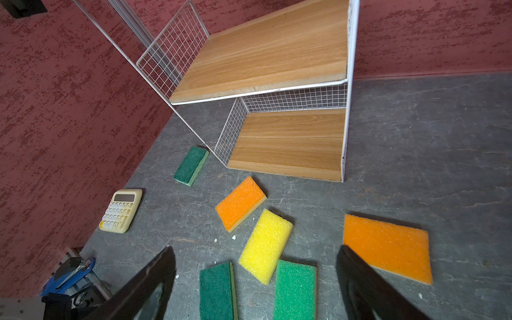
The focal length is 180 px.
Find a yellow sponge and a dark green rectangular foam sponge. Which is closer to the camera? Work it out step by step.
Yellow sponge: pixel (265, 244), depth ~ 35.6 cm
Dark green rectangular foam sponge: pixel (185, 175), depth ~ 54.4 cm
Depths: 35.6 < 54.4
Closer to the camera: yellow sponge
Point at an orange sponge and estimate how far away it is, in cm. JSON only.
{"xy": [392, 247], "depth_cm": 28.6}
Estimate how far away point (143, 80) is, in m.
0.737
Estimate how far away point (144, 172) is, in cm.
66.3
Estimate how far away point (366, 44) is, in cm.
44.1
